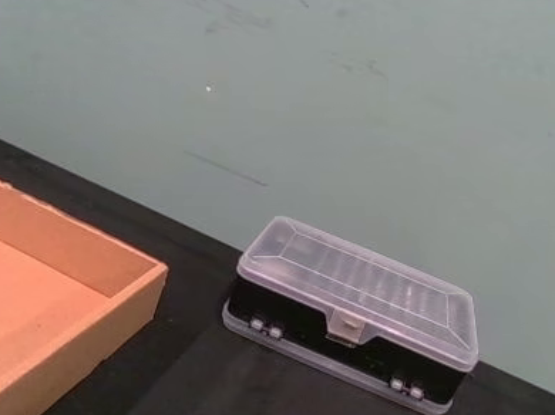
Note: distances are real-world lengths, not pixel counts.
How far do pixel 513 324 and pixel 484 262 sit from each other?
0.295 feet

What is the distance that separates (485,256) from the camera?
26.32 inches

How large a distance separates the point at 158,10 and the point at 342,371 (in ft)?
1.776

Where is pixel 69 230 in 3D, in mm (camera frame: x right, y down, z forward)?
(-129, 15, 344)

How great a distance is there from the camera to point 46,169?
0.473 metres

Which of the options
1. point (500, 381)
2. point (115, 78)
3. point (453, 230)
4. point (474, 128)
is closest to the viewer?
point (500, 381)

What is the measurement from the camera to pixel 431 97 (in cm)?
63.6

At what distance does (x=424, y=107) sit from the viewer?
64.2cm

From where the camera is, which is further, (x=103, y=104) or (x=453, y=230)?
(x=103, y=104)

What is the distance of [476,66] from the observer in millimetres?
611

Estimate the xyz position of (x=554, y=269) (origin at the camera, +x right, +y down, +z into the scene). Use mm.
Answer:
(321, 72, 646)

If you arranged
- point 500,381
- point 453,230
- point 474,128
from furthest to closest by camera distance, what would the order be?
1. point 453,230
2. point 474,128
3. point 500,381

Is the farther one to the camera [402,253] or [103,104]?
[103,104]

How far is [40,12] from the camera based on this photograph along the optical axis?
0.771 meters

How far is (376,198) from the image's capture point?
27.22 inches

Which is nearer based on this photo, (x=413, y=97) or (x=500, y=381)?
(x=500, y=381)

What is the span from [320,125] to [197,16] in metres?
0.203

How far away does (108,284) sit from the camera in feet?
1.132

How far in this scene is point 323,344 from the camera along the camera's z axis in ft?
1.121

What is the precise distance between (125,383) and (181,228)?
18.8 centimetres

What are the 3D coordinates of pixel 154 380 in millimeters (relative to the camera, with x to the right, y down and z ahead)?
(-67, 94, 297)

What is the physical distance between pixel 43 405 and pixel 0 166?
0.266m

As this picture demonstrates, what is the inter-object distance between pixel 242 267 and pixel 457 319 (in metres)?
0.146
